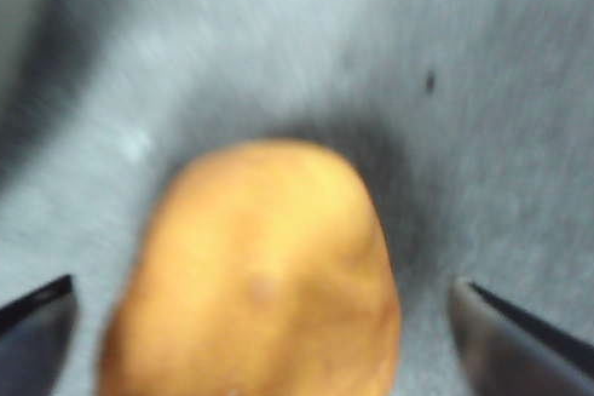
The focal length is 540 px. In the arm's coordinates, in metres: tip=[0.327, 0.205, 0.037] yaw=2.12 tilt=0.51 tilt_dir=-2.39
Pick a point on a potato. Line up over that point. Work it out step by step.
Potato: pixel (255, 305)
Where the gripper would land: (263, 288)
Error right in the image ≈ 0.003 m
Error up in the image ≈ -0.001 m
Image right, in the arm's axes = (cos(yaw), sin(yaw)) = (cos(2.12), sin(2.12)) = (-0.522, 0.853)
Image up, in the arm's axes = (-sin(yaw), cos(yaw)) = (-0.853, -0.522)
Move = error right * image right + error up * image up = 0.003 * (-0.522, 0.853) + (-0.001) * (-0.853, -0.522) = (-0.001, 0.003) m
Goal = tip + move = (0.327, 0.205) + (-0.001, 0.003) = (0.326, 0.208) m
Distance to move = sqrt((-0.001)^2 + 0.003^2) = 0.003 m
Lined up before moving (within 0.02 m)? 0.003 < 0.02, so yes
